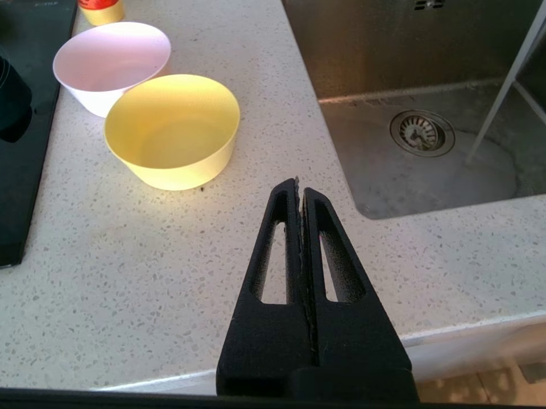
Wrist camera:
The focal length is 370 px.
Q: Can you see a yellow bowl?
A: Yes.
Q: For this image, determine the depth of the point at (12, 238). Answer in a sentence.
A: The point at (12, 238) has a depth from the camera of 30.5cm.
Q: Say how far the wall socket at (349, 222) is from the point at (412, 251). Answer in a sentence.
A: There isn't a wall socket in this view.
